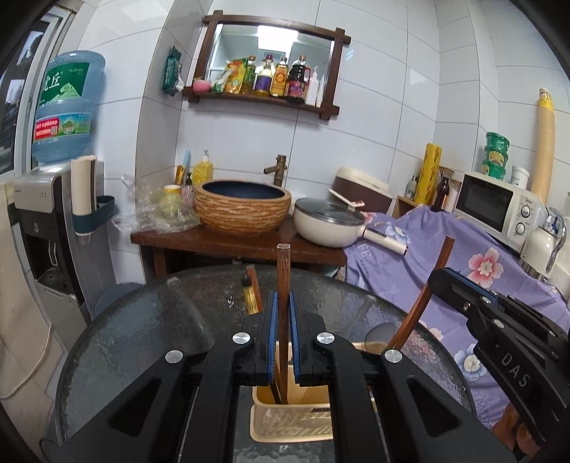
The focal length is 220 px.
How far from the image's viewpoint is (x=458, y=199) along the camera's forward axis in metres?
0.822

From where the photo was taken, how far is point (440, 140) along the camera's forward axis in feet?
3.285

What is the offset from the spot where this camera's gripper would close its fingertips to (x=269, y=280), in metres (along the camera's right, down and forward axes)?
(-0.041, 0.072, 0.436)

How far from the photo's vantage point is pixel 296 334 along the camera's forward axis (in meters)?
0.082

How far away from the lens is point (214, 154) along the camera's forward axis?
1.001 meters

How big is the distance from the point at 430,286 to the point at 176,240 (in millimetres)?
721

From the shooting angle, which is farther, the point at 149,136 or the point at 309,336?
the point at 149,136

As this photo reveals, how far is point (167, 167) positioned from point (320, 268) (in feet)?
2.752

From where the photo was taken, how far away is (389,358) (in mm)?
62

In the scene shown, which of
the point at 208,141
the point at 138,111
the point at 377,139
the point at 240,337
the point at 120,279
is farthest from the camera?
the point at 377,139

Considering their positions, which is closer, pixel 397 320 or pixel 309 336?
pixel 309 336

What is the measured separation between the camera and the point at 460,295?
9.7 centimetres

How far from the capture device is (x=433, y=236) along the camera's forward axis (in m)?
0.839

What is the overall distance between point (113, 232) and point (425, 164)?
1563 millimetres

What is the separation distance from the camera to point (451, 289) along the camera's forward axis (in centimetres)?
10.5

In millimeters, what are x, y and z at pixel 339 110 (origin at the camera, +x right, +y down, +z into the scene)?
(274, -651, 937)

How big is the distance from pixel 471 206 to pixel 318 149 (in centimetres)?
83.2

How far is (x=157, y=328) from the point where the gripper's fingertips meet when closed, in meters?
0.346

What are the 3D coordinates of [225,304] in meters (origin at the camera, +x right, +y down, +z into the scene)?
(-0.129, 0.141, 0.450)

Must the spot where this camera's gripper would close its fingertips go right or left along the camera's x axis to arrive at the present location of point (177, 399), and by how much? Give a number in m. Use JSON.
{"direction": "left", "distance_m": 0.034}

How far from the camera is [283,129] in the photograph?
3.261 feet

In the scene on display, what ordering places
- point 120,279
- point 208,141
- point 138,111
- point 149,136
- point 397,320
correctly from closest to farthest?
point 397,320 < point 138,111 < point 149,136 < point 120,279 < point 208,141

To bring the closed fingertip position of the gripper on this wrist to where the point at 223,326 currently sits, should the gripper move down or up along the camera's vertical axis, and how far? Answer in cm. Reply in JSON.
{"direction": "down", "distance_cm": 13.3}

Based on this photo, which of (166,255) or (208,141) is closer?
(166,255)

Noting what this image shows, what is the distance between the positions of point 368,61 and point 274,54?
52.7 centimetres

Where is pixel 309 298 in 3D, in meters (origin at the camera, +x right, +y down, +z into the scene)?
(0.059, 0.145, 0.522)

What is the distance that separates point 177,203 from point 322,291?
60.2 centimetres
